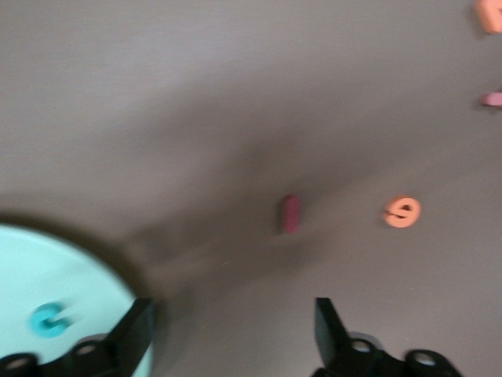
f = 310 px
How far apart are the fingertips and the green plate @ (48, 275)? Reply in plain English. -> Straight-line range from the fingertips to the green plate @ (48, 275): 5.5 inches.
